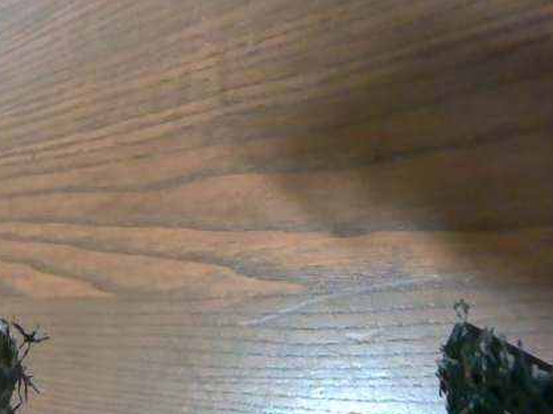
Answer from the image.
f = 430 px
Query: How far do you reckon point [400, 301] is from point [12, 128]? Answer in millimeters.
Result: 247 mm
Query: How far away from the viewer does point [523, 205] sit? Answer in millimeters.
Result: 149 mm
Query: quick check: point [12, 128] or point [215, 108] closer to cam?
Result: Point [215, 108]
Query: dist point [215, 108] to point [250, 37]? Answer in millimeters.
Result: 35 mm
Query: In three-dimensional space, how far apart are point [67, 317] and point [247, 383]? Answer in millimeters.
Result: 111 mm
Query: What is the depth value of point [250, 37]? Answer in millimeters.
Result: 193 mm
